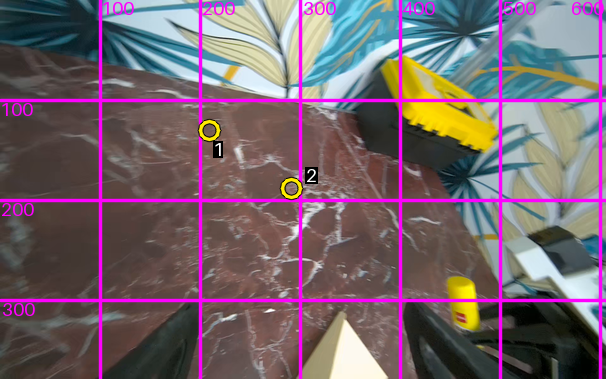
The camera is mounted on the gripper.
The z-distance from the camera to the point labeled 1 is 38.0 centimetres.
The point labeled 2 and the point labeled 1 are 17.6 centimetres apart.
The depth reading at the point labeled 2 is 40.3 centimetres.
